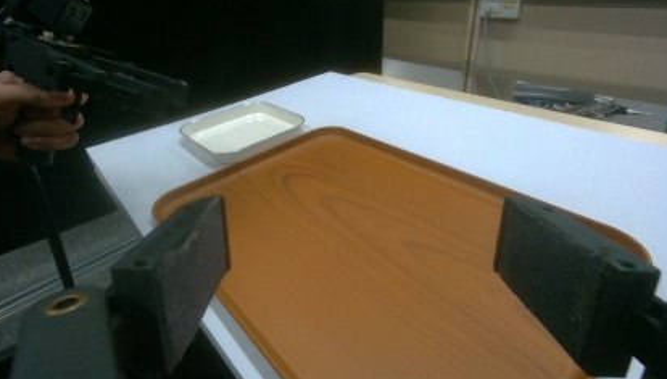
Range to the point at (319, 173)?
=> About 46.4cm.
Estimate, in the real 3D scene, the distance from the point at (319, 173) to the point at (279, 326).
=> Best guess: 22.9cm.
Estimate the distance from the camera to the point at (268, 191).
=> I'd say 43.6cm.
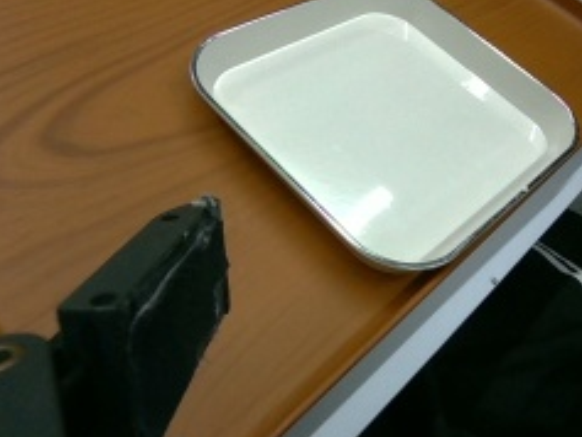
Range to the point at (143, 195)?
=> About 22.5cm.
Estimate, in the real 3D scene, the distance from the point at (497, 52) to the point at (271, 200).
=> Best guess: 16.0cm.
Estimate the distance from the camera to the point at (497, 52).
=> I'd say 28.3cm.
